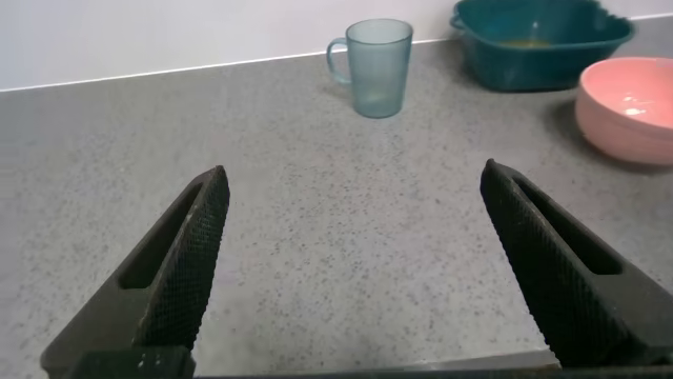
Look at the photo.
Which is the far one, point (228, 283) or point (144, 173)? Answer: My answer is point (144, 173).
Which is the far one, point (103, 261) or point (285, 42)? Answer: My answer is point (285, 42).
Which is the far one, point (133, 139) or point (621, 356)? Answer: My answer is point (133, 139).
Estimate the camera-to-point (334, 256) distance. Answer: It's roughly 12.7 inches from the lens.
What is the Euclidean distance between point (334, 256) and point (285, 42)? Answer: I get 18.5 inches.
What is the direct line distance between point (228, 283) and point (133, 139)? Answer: Roughly 12.3 inches in a straight line.
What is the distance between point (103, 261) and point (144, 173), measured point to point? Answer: I'd say 5.3 inches.
